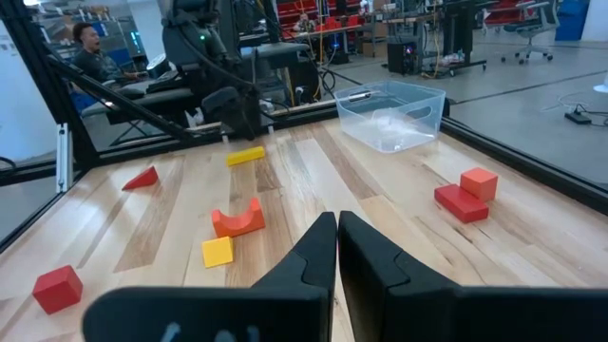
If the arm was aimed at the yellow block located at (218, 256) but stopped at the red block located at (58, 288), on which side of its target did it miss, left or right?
left
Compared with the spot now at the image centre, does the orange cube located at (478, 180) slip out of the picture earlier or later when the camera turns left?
earlier
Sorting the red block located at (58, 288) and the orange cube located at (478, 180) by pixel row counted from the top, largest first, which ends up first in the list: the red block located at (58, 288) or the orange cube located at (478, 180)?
the red block
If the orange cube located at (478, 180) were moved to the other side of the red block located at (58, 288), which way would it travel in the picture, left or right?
left
